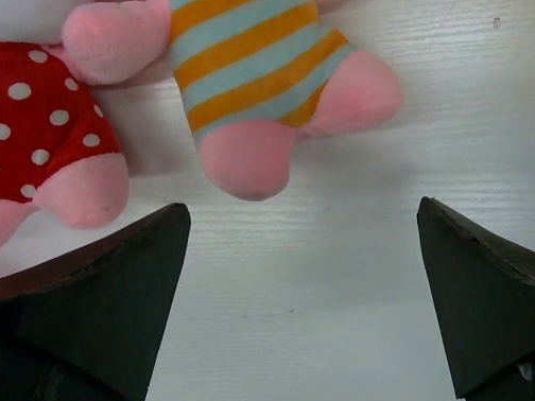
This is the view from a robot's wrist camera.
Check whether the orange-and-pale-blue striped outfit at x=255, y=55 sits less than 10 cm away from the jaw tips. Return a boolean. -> True
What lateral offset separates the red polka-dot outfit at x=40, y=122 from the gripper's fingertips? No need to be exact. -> Centering the tool tip on the red polka-dot outfit at x=40, y=122 calls for a sideways translation of 12 cm left.
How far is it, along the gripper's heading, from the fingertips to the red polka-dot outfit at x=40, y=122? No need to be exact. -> The remaining forward travel before the fingers are even with the red polka-dot outfit at x=40, y=122 is 5 cm.
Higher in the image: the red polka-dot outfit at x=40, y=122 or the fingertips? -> In the image, the red polka-dot outfit at x=40, y=122 appears higher than the fingertips.
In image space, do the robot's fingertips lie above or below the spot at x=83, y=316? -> The robot's fingertips appear above the spot at x=83, y=316 in the shot.
